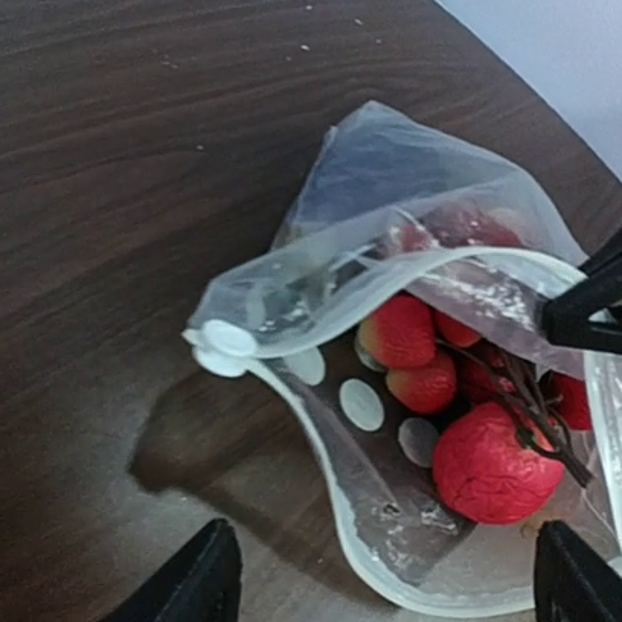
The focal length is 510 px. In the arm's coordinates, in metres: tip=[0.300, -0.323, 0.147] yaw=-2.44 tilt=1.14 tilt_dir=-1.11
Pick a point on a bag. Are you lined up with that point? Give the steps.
Bag: at (400, 177)
Spot straight below the gripper: (241, 581)
Gap right in the picture: about 0.035 m
Gap up in the picture: about 0.186 m
Picture right, in the arm's axes = (cos(yaw), sin(yaw)) = (cos(-2.44), sin(-2.44)) = (-0.764, -0.645)
Picture up, in the arm's axes = (-sin(yaw), cos(yaw)) = (0.645, -0.764)
Move = gap right * picture right + gap up * picture up = 0.035 * (-0.764, -0.645) + 0.186 * (0.645, -0.764) = (0.093, -0.165) m
Goal = tip + move = (0.300, -0.323) + (0.093, -0.165) = (0.393, -0.488) m
Distance to move = sqrt(0.093^2 + (-0.165)^2) = 0.189 m
Lined up (within 0.02 m)? 0.189 >= 0.02, so no
